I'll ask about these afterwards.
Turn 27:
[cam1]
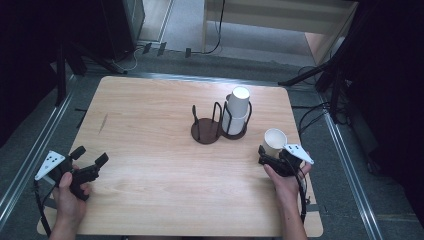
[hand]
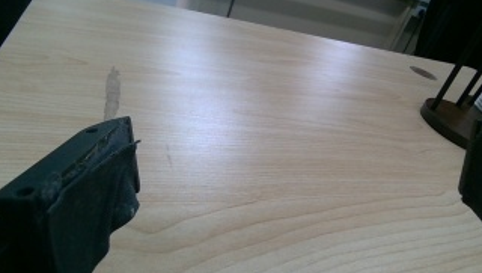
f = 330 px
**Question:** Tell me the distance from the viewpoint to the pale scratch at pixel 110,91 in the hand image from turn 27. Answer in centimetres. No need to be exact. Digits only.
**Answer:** 24

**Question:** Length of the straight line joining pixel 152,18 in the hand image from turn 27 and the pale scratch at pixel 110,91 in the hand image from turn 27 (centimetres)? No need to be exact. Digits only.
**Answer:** 17

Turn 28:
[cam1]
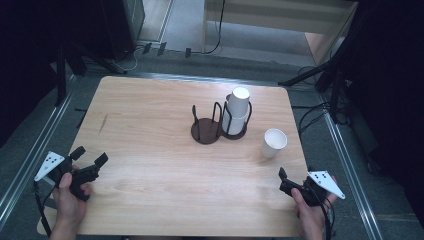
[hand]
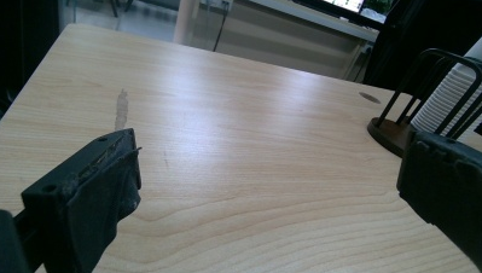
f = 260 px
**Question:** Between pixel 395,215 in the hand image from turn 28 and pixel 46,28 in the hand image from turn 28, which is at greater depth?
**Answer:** pixel 46,28 in the hand image from turn 28

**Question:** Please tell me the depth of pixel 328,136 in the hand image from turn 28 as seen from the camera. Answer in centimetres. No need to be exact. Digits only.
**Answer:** 32

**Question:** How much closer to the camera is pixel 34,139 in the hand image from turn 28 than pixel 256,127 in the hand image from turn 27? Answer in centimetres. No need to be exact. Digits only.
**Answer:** 8

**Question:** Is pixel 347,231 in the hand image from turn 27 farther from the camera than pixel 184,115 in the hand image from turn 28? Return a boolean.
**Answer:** false

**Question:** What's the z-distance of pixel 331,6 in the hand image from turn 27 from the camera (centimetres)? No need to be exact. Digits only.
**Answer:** 164

